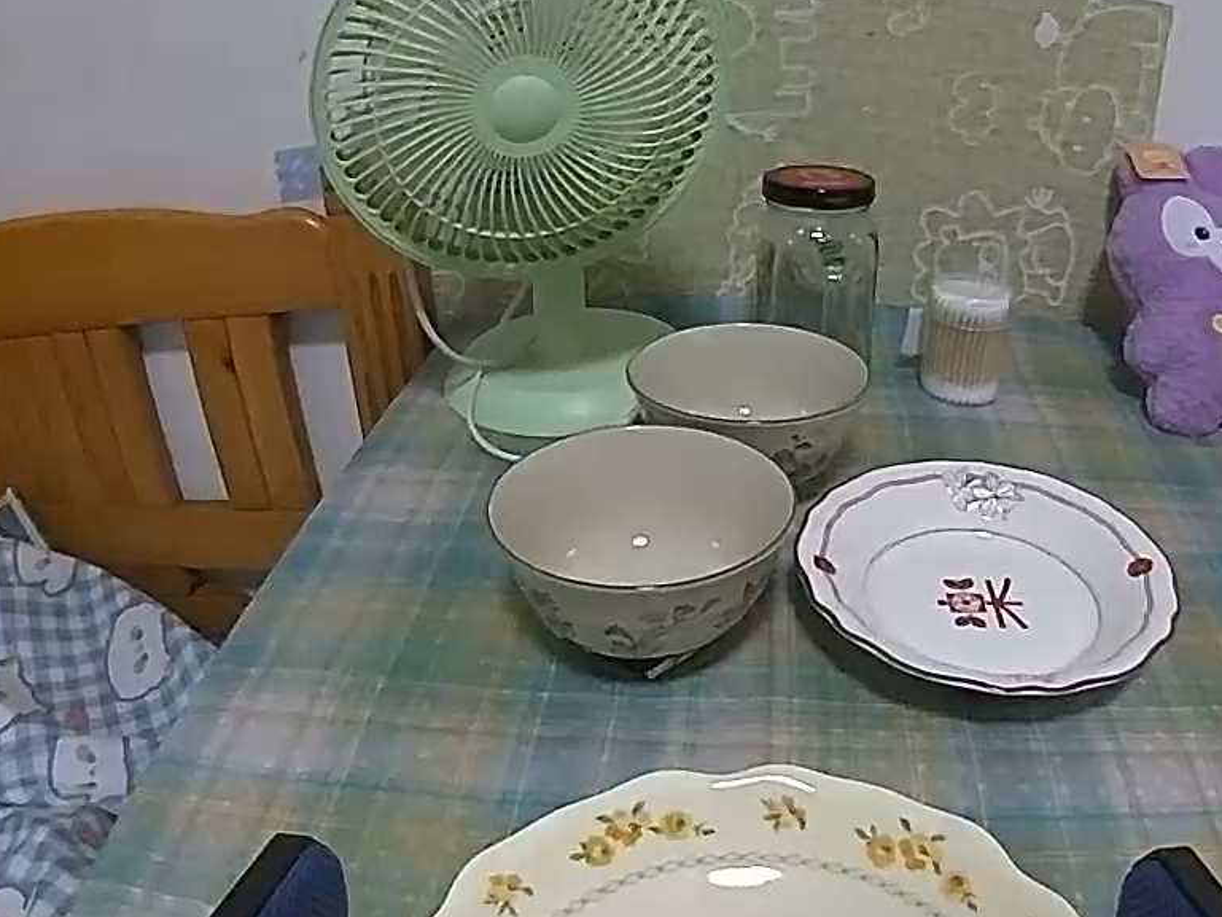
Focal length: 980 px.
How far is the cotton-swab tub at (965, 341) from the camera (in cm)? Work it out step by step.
Physical span ≈ 8.8 cm
Edge pixels: (959, 406), (967, 273)
Span in the image = √((967 - 959)² + (406 - 273)²) = 133 px
Distance from the camera = focal length × physical span / span in the image = 980 × 8.8 / 133 = 64.8 cm
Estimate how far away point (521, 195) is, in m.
0.465
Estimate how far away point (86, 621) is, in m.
0.775
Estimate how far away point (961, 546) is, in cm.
48.3
